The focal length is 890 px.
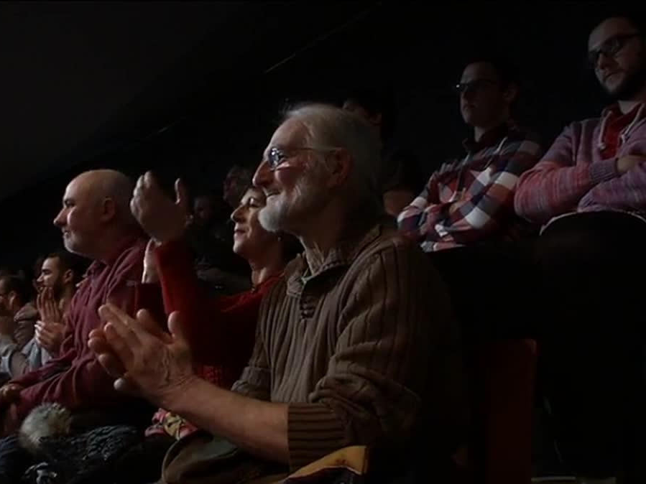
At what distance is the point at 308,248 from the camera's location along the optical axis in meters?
1.35

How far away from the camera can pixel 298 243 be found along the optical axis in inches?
73.8

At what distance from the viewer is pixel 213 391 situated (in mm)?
1125

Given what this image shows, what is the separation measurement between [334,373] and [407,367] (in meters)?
0.09

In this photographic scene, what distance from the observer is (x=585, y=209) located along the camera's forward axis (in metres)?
1.64

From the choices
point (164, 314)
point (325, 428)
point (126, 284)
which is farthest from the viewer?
point (126, 284)

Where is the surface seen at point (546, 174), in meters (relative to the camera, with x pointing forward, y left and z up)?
(1.74, -0.44, 0.13)

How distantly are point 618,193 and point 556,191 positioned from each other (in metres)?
0.13

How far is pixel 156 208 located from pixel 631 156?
86 centimetres

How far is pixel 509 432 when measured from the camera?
3.99 feet

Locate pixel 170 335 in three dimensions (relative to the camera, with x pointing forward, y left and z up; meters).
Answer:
(1.23, 0.21, -0.13)

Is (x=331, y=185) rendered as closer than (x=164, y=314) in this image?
Yes

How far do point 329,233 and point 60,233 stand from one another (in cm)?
443

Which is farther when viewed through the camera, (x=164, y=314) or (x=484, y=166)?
(x=484, y=166)

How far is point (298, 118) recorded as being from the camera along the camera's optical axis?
1.36 metres

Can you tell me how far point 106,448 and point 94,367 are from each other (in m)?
0.20

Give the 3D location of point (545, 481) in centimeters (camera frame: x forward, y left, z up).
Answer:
(170, -43, -46)

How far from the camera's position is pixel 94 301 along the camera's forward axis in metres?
2.01

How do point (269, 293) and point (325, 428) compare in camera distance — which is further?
point (269, 293)

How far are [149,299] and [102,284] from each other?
0.52m

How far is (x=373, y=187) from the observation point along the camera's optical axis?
133 cm

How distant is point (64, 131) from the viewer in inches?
173

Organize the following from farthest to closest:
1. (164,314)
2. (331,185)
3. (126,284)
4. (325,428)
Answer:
(126,284) → (164,314) → (331,185) → (325,428)
